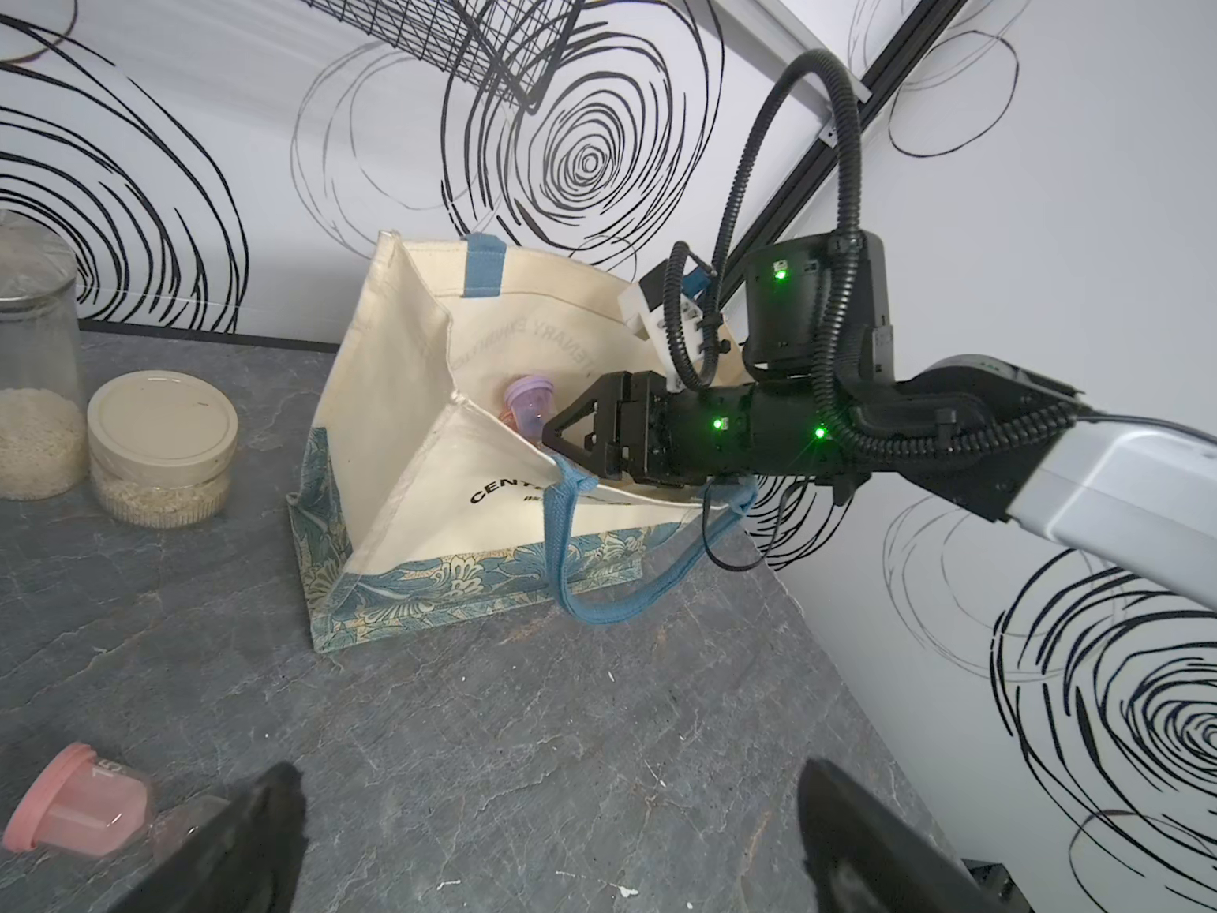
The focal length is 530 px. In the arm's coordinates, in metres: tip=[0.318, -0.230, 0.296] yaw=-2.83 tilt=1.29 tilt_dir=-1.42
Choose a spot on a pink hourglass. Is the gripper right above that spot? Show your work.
Pink hourglass: pixel (74, 806)
Going straight down, the gripper lands: below the image
Gap right in the image ≈ -0.110 m
Gap up in the image ≈ 0.042 m
Image right, in the arm's axes = (cos(yaw), sin(yaw)) = (cos(-2.83), sin(-2.83)) = (-0.952, -0.307)
Image up, in the arm's axes = (-sin(yaw), cos(yaw)) = (0.307, -0.952)
Move = gap right × image right + gap up × image up = -0.110 × (-0.952, -0.307) + 0.042 × (0.307, -0.952) = (0.118, -0.006) m
New position = tip + move = (0.318, -0.230) + (0.118, -0.006) = (0.436, -0.236) m
Distance to move = √(0.118² + (-0.006)²) = 0.118 m
Lined up (within 0.02 m)? 0.118 ≥ 0.02, so no
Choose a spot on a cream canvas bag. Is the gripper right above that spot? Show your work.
Cream canvas bag: pixel (421, 491)
Going straight down, the gripper lands: below the image
Gap right in the image ≈ -0.008 m
Gap up in the image ≈ 0.167 m
Image right, in the arm's axes = (cos(yaw), sin(yaw)) = (cos(-2.83), sin(-2.83)) = (-0.952, -0.307)
Image up, in the arm's axes = (-sin(yaw), cos(yaw)) = (0.307, -0.952)
Move = gap right × image right + gap up × image up = -0.008 × (-0.952, -0.307) + 0.167 × (0.307, -0.952) = (0.059, -0.157) m
New position = tip + move = (0.318, -0.230) + (0.059, -0.157) = (0.377, -0.387) m
Distance to move = √(0.059² + (-0.157)²) = 0.168 m
Lined up (within 0.02 m)? 0.168 ≥ 0.02, so no
